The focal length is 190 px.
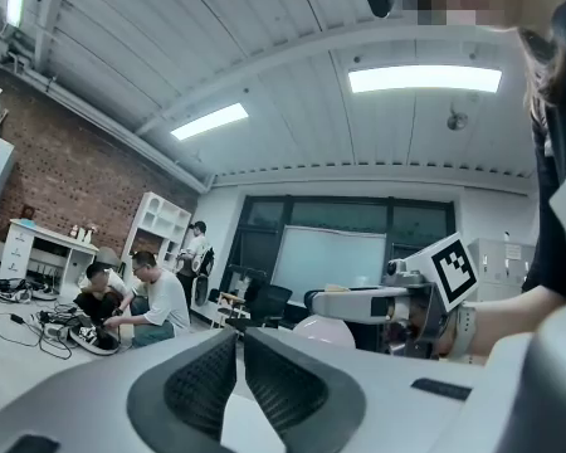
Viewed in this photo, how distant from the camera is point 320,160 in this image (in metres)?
2.892

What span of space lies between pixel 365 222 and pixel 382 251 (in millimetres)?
523

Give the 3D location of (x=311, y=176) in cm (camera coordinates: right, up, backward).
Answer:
(46.0, 78.6, -303.6)

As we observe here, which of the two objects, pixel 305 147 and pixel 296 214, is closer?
pixel 305 147

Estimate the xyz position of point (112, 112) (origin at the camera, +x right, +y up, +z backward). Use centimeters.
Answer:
(-265.4, 197.2, -206.6)

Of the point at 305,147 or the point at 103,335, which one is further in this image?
the point at 305,147

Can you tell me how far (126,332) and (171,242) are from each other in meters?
2.135

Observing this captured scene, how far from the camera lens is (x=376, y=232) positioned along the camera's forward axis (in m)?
2.837

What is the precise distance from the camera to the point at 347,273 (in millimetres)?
2751

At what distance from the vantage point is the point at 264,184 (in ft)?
11.034

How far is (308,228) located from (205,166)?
94.25 inches

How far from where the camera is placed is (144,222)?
104.32 inches

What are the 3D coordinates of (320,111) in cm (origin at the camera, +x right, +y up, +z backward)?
(45.9, 129.1, -202.2)

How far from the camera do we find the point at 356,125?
6.929 feet

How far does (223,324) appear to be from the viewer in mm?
2574

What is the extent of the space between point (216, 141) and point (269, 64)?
5.630 feet

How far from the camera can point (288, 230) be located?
11.035ft

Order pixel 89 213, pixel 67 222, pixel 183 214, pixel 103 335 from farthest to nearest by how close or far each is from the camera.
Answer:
1. pixel 183 214
2. pixel 89 213
3. pixel 67 222
4. pixel 103 335

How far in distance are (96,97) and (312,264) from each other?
4.366 meters

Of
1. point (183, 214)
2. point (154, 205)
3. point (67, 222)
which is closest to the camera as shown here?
point (67, 222)

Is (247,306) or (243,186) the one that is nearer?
(247,306)

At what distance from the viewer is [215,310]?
284.6cm

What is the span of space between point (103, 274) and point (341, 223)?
3.184 meters
